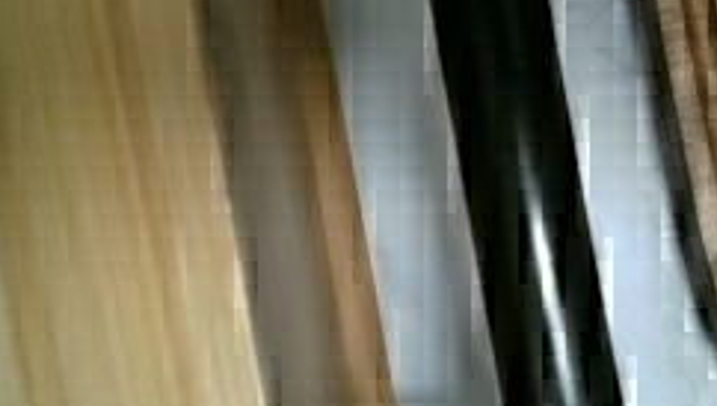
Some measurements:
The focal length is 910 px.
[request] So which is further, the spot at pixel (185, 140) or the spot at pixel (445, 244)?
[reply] The spot at pixel (445, 244)
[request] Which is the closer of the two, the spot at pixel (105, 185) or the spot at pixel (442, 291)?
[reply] The spot at pixel (105, 185)
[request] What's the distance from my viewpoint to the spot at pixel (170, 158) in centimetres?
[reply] 12.2 cm
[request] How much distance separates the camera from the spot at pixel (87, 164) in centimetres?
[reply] 12.3 cm
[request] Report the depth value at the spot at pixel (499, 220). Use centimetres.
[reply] 15.7 cm
